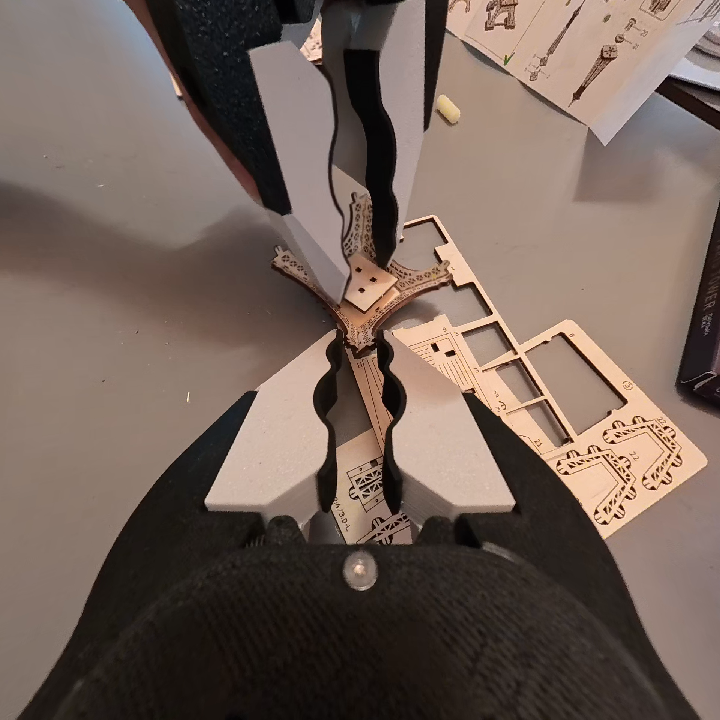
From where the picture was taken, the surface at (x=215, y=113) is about 77 mm away.
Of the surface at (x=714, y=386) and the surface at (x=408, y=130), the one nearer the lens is the surface at (x=408, y=130).
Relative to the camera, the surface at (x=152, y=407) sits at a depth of 165 mm.
